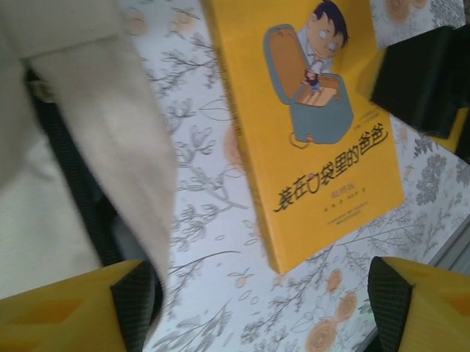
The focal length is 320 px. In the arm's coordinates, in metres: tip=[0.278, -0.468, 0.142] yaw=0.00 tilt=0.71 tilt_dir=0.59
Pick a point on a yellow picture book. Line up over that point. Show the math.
Yellow picture book: at (310, 113)
Where the gripper would land: (167, 216)
Gap right in the image ≈ 0.120 m
Gap up in the image ≈ 0.053 m
Image right, in the arm's axes = (cos(yaw), sin(yaw)) = (cos(0.00), sin(0.00)) = (1.000, 0.000)
Image up, in the arm's axes = (-sin(yaw), cos(yaw)) = (0.000, 1.000)
Move = gap right * image right + gap up * image up = 0.120 * (1.000, 0.000) + 0.053 * (0.000, 1.000) = (0.120, 0.053) m
New position = tip + move = (0.278, -0.468) + (0.120, 0.053) = (0.398, -0.415) m
Distance to move = sqrt(0.120^2 + 0.053^2) = 0.131 m
Lined up before the move (within 0.02 m)? 0.131 >= 0.02, so no
